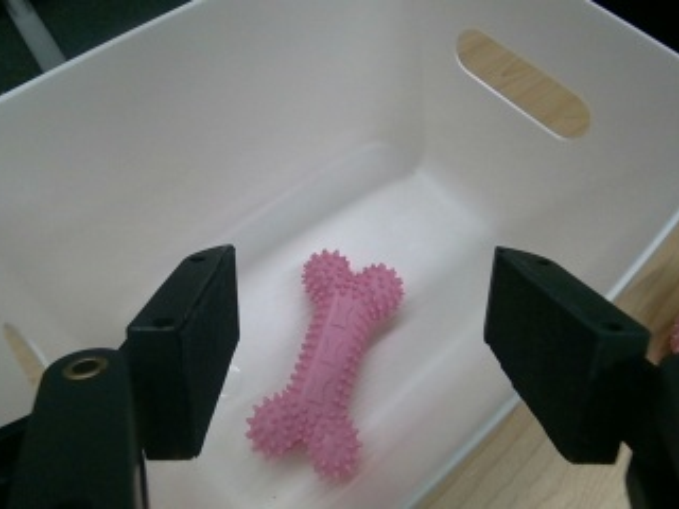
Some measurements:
**Question:** Has point (342, 287) got more than 4 in of space between it and the camera?
**Answer:** Yes.

**Question:** I'm checking: the bin at pixel (28, 200) further than 16 in from the camera?
**Answer:** No.

**Question:** So how far is point (342, 287) from the bin at pixel (28, 200)?
**Answer:** Approximately 6.0 in.

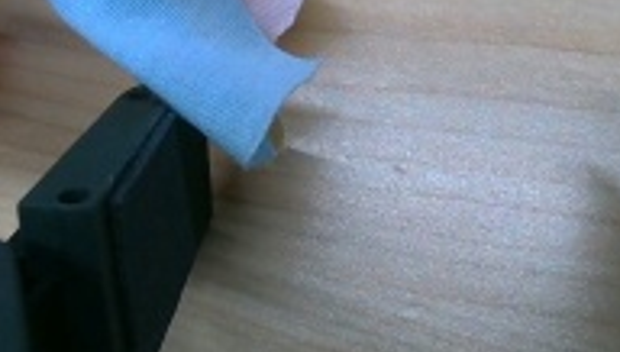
**Question:** Has point (175, 276) got more than 2 in of space between it and the camera?
**Answer:** Yes.

**Question:** I'm checking: point (137, 137) further than 6 in from the camera?
**Answer:** No.

**Question:** So how far is point (137, 137) from point (175, 276)?
**Answer:** Approximately 0.7 in.

